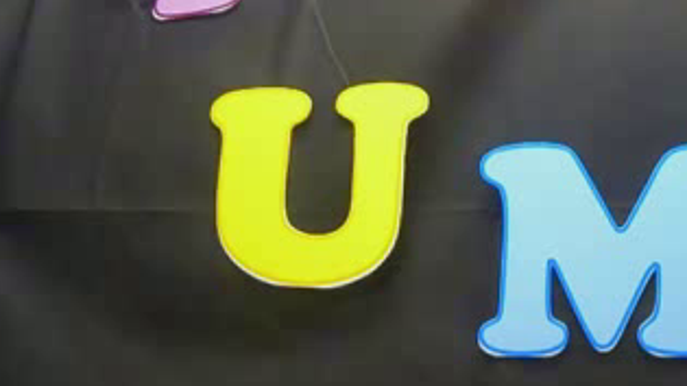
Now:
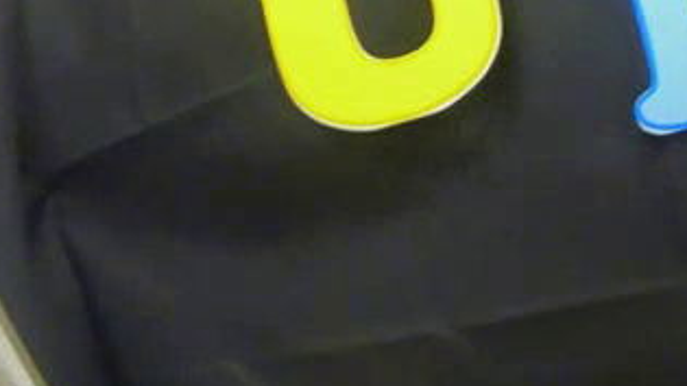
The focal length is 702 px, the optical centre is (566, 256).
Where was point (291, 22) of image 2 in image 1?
[237, 174]
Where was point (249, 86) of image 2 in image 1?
[188, 211]
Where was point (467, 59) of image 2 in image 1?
[362, 255]
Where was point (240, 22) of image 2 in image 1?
[198, 155]
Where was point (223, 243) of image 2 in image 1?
[124, 330]
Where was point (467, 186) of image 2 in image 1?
[332, 349]
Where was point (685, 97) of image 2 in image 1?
[519, 332]
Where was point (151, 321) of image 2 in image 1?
[42, 371]
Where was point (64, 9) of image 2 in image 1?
[62, 82]
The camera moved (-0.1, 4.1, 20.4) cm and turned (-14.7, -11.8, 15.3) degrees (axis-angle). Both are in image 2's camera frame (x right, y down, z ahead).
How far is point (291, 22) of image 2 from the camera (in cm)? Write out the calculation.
Same point in image 1: (237, 174)
Lens distortion: too large to triangulate
Depth by eye ≈ 71.7 cm
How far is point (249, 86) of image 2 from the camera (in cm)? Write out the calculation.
Same point in image 1: (188, 211)
Lens distortion: too large to triangulate
Depth by eye ≈ 74.4 cm
